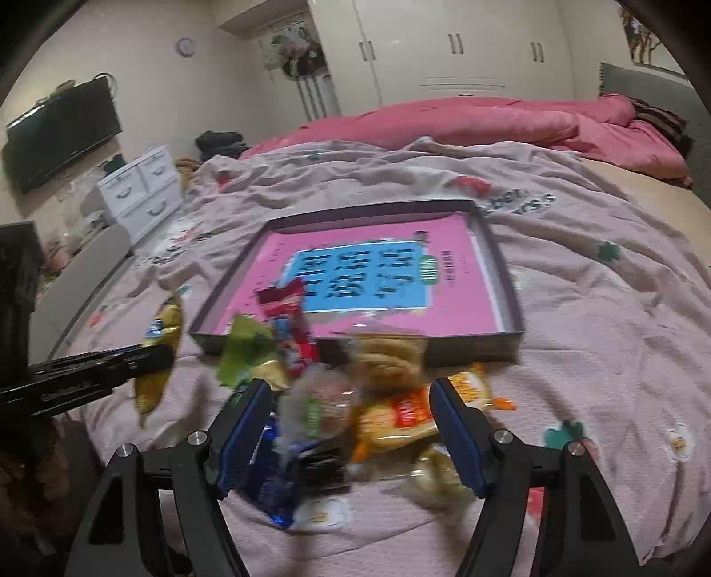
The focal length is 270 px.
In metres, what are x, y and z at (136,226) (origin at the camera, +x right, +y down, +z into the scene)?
(-1.140, -0.444, 1.055)

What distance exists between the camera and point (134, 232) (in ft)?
3.434

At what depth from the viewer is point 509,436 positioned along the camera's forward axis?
0.070m

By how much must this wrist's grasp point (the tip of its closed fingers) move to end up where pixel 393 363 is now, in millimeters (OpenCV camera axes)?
(23, -5, 29)

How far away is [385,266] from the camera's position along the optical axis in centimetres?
29.6

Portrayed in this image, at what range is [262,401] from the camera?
9.9 cm

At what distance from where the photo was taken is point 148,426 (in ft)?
0.665

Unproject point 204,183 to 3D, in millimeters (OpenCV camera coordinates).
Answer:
(-437, -376, 659)

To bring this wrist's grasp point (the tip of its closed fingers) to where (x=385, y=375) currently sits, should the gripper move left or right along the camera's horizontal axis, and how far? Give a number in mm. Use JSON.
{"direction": "right", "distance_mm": 20}

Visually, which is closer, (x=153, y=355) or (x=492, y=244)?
(x=153, y=355)

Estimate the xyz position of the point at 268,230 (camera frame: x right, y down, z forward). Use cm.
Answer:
(-12.9, -12.4, 39.5)

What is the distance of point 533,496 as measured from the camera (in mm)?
103

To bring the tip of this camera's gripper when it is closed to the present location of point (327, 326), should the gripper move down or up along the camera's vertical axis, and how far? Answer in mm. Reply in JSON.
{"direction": "up", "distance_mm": 22}

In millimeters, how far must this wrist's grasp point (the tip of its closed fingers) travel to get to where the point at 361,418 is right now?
44

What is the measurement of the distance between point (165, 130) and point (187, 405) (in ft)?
7.338

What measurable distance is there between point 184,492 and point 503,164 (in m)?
0.595

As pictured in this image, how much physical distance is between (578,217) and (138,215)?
169.5 centimetres

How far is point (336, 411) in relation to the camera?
140mm

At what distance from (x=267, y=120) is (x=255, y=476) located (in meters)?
3.538

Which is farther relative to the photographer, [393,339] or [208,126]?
[208,126]

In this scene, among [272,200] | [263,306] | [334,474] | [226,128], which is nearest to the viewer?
[334,474]

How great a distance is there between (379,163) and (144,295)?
54.0 cm

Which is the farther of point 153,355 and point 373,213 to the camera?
point 373,213

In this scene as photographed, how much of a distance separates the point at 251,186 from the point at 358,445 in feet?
2.102

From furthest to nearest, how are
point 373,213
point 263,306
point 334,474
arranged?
point 373,213
point 263,306
point 334,474

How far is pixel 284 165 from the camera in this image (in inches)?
24.02

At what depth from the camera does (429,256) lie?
0.294 meters
